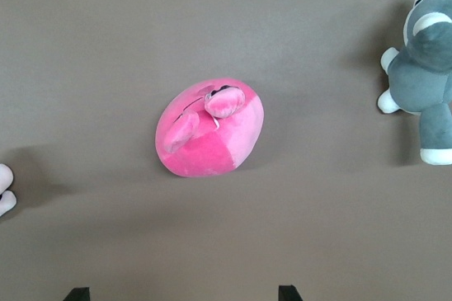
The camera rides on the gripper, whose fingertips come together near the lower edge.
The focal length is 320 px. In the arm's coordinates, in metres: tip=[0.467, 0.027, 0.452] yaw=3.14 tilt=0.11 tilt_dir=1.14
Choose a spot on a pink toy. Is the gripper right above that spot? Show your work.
Pink toy: pixel (209, 129)
Going straight down, the gripper lands at: (206, 169)
Offset right in the picture: about 0.005 m
Offset up in the picture: about 0.063 m
Picture right, in the arm's axes = (cos(yaw), sin(yaw)) = (cos(3.14), sin(3.14)) = (-1.000, 0.002)
Picture up, in the arm's axes = (-sin(yaw), cos(yaw)) = (-0.002, -1.000)
Move = offset right * picture right + offset up * picture up = 0.005 * (-1.000, 0.002) + 0.063 * (-0.002, -1.000) = (-0.005, -0.063) m
Goal = tip + move = (0.467, 0.027) + (-0.005, -0.063) = (0.462, -0.036) m
Length of the move = sqrt((-0.005)^2 + (-0.063)^2) = 0.063 m
Lined up (within 0.02 m)? 0.063 >= 0.02, so no
